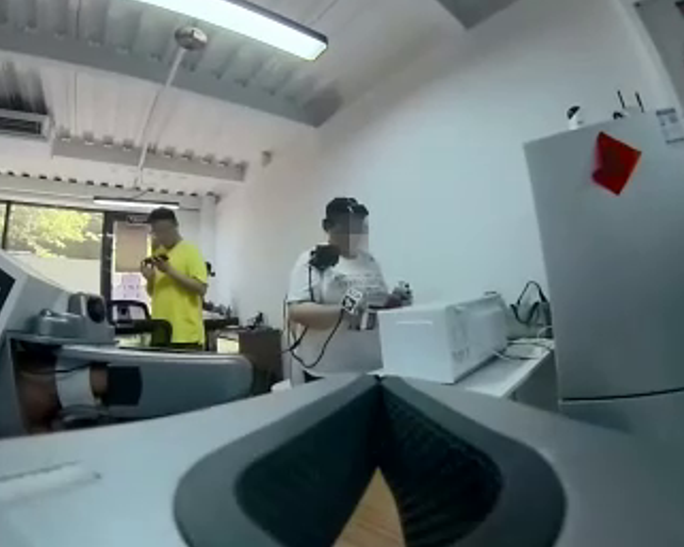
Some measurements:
1. What's the range from the camera to the surface at (416, 39)? Round it.
The surface at (416, 39) sits about 1.9 metres away.
2. Camera distance of the surface at (335, 365)? Round it.
1.4 metres, roughly.
3. Which is farther away in this picture, the surface at (337, 137) or the surface at (320, 284)?
The surface at (337, 137), I'd say.
4. distance camera the surface at (619, 118)
Round it.
Its depth is about 0.7 metres.
5. Estimate the camera's range to the surface at (180, 35). Round it.
Approximately 1.4 metres.
6. Say the depth of the surface at (408, 235). Round it.
Close to 2.1 metres.
